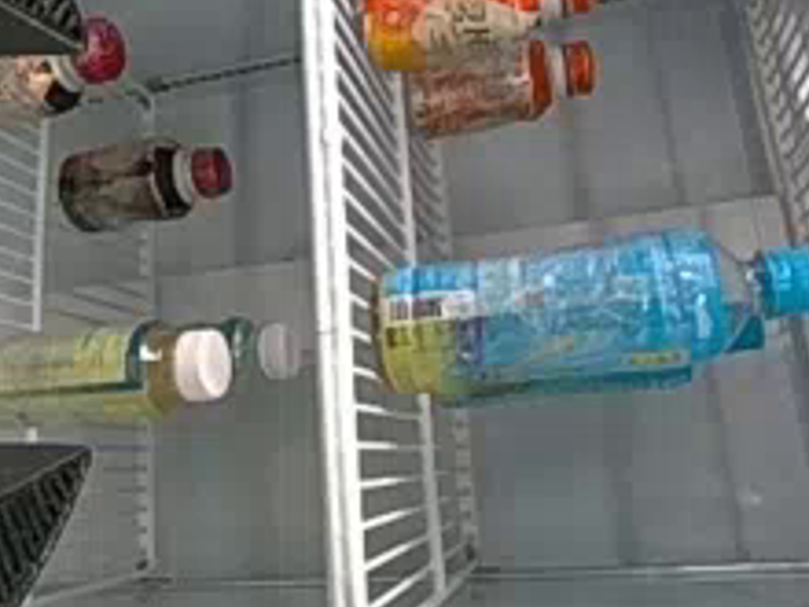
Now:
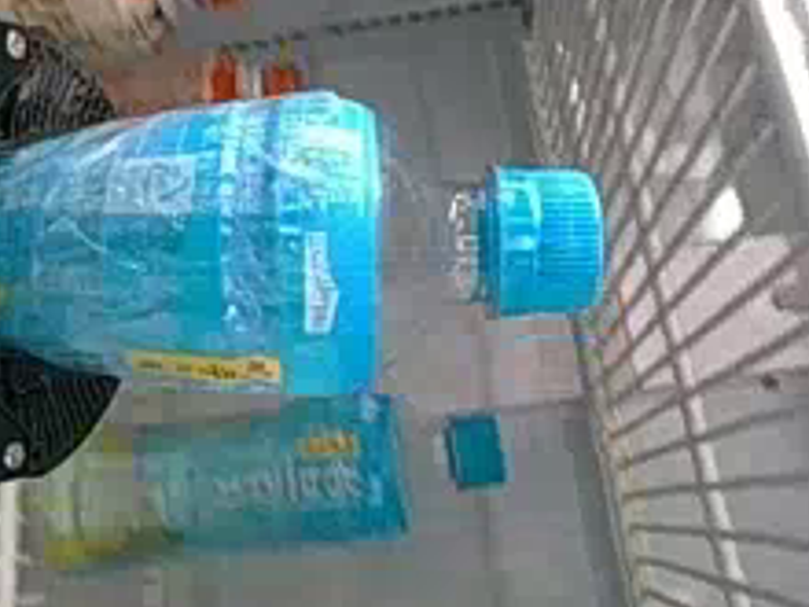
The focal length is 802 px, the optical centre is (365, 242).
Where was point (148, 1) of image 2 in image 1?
[535, 16]
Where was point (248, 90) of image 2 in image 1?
[553, 67]
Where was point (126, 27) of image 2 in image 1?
[520, 35]
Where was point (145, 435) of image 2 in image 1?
hidden
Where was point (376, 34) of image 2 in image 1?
[619, 6]
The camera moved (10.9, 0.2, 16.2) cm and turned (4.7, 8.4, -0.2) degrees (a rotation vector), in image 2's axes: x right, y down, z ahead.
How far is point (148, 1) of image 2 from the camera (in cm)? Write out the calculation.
In image 1: (535, 16)
Lens distortion: small
With the camera's turn undone = (535, 16) rotated by (-4.7, -8.4, 0.2) degrees = (414, 90)
Parallax in x = 414 - 148 = 266 px
Pixels from centre = 414 - 365 = 49 px
Depth = (focal length * move right - pixels from centre * move ahead) / parallax = (802 * 10.9 - 49 * 16.2) / 266 = (8741.8 - 793.8) / 266 = 7948 / 266 = 29.9 cm
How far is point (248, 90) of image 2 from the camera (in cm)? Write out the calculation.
In image 1: (553, 67)
Lens distortion: small
With the camera's turn undone = (553, 67) rotated by (-4.7, -8.4, 0.2) degrees = (431, 139)
Parallax in x = 431 - 248 = 183 px
Pixels from centre = 431 - 365 = 66 px
Depth = (focal length * move right - pixels from centre * move ahead) / parallax = (802 * 10.9 - 66 * 16.2) / 183 = (8741.8 - 1069.2) / 183 = 7672.6 / 183 = 41.9 cm
